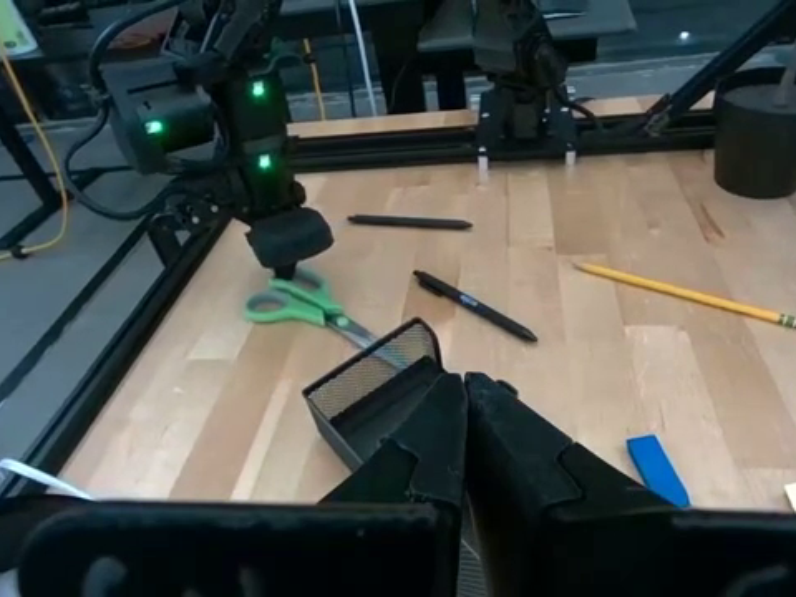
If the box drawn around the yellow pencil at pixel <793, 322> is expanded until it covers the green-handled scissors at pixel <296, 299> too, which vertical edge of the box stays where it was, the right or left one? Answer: right
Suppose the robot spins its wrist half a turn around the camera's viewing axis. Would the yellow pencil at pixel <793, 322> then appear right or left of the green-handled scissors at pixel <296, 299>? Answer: left
